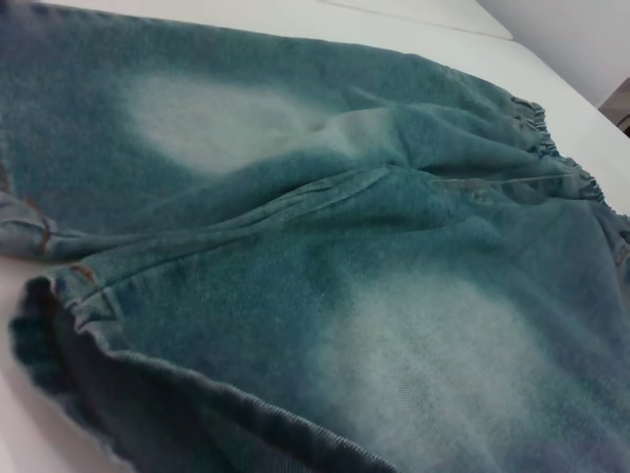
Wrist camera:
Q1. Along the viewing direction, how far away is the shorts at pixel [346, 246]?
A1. Roughly 11.7 inches

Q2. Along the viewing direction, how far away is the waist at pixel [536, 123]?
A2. Roughly 20.3 inches

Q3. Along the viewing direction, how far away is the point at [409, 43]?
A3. Roughly 24.1 inches

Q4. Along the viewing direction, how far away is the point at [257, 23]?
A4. Roughly 18.2 inches

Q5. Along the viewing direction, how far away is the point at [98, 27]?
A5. Roughly 13.3 inches

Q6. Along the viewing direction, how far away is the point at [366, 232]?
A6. Roughly 12.2 inches

